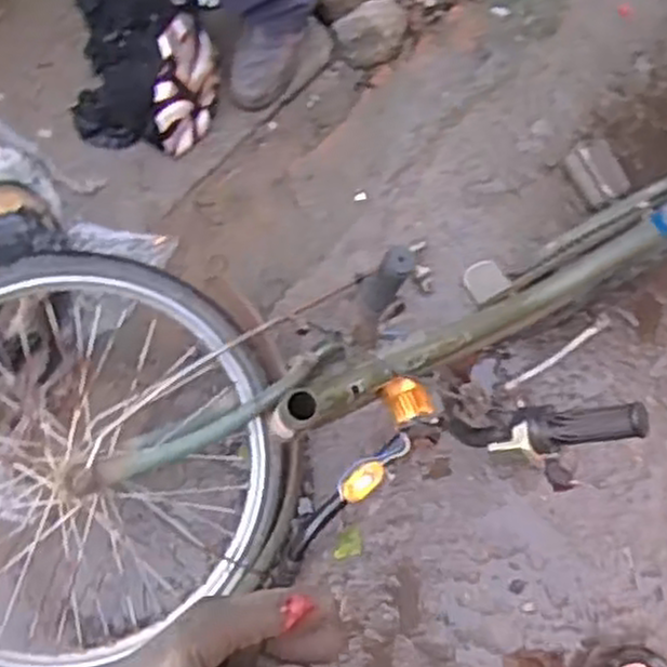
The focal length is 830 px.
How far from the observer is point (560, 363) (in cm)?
127.6

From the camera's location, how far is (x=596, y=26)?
137.8cm

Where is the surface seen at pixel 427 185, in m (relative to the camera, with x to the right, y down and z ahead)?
(0.148, -0.235, 1.328)

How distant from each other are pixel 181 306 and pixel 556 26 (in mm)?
782

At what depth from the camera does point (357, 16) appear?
1.348 metres

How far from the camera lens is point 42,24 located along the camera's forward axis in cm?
135.2

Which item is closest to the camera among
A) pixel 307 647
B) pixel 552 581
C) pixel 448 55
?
pixel 307 647

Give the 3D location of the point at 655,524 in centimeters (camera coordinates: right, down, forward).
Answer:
(47.7, 28.4, 124.8)

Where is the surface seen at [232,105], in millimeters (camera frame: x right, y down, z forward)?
(-163, -368, 1339)

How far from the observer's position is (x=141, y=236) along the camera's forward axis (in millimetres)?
1304

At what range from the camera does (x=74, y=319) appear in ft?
3.649

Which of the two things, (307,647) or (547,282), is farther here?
(547,282)

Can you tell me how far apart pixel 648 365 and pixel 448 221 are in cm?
37.6

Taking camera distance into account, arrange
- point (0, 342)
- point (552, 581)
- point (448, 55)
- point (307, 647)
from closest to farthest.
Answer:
point (307, 647) → point (0, 342) → point (552, 581) → point (448, 55)

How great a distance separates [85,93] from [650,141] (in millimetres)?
907

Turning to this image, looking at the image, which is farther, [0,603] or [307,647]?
[0,603]

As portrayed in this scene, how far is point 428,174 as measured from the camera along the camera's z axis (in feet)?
4.373

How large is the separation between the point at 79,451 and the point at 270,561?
0.322 m

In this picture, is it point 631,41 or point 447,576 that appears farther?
point 631,41

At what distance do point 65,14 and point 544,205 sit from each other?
83.4 centimetres

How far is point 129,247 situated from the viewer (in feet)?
4.264

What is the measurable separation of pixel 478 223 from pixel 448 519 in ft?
1.505

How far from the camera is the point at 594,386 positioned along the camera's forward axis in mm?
1280
